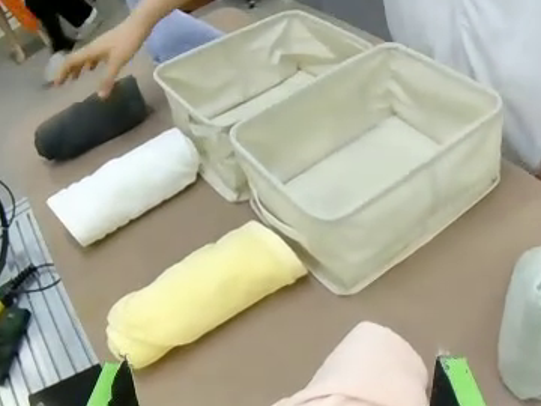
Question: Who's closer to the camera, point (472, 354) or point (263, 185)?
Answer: Point (472, 354)

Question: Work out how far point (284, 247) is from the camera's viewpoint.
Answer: ~617 millimeters

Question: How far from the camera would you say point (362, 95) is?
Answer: ~760 millimeters

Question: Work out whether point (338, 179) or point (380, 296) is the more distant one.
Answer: Point (338, 179)

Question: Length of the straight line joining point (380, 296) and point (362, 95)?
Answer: ~300 millimeters

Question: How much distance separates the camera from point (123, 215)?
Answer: ~763 millimeters

